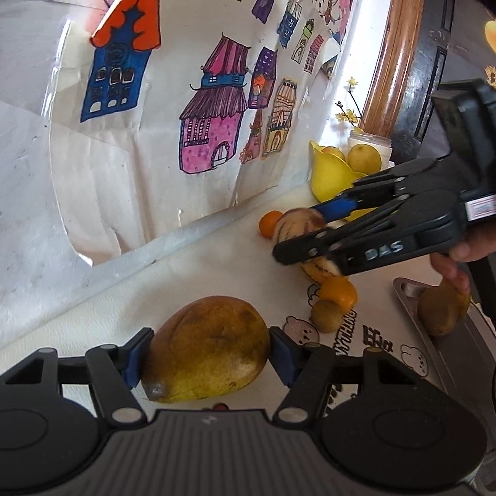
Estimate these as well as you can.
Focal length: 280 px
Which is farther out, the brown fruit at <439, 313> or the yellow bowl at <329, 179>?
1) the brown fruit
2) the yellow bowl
2)
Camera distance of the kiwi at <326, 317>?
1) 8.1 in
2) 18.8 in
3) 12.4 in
1)
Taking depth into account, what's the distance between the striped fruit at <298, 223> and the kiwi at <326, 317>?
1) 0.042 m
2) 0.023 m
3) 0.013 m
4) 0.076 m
4)
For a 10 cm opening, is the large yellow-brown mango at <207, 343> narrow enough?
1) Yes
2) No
1)
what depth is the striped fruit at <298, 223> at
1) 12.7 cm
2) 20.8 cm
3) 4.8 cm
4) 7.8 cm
2)
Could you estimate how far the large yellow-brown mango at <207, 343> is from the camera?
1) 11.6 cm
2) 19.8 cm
1)
